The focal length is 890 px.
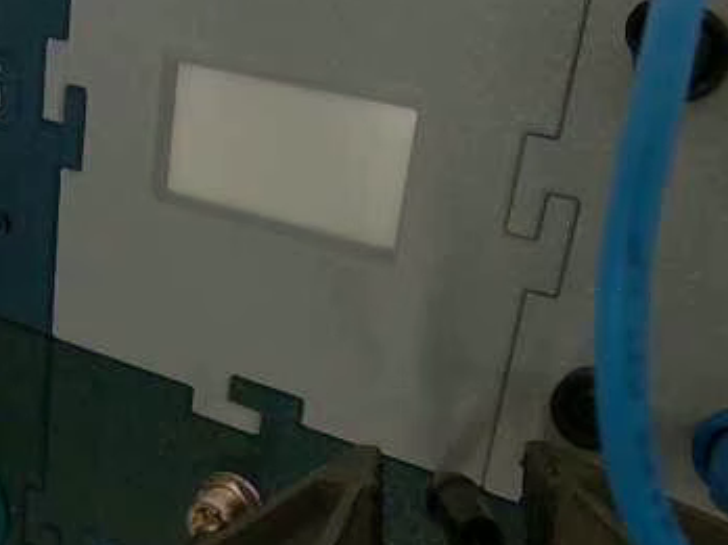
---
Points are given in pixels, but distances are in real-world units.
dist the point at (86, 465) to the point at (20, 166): 0.065 meters
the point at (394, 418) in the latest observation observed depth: 0.160 meters
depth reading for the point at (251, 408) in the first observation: 0.173 meters
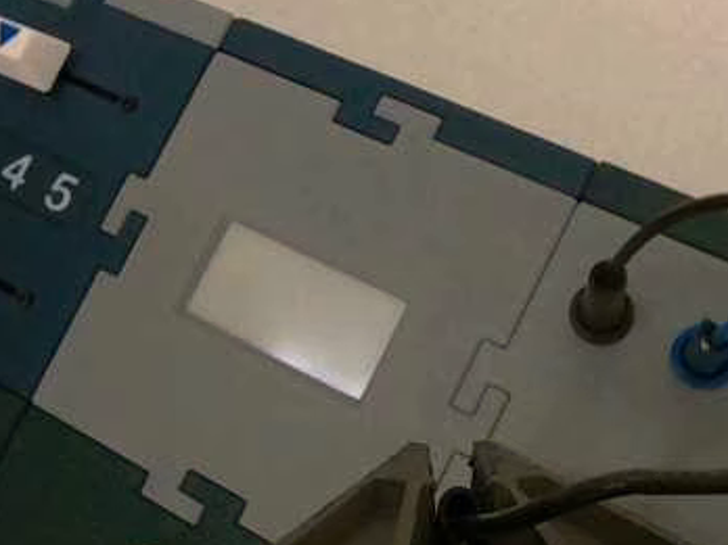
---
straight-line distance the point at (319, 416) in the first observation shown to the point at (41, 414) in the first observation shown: 0.071 meters
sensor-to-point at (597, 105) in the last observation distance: 0.291 meters
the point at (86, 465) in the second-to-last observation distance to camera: 0.195 meters
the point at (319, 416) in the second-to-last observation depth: 0.167 meters
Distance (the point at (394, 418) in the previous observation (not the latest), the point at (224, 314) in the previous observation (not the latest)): 0.039 meters
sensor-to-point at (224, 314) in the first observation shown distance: 0.173 meters
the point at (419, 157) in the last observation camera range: 0.209 meters
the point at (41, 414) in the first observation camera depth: 0.198 meters
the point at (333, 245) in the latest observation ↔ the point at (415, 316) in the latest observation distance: 0.026 meters
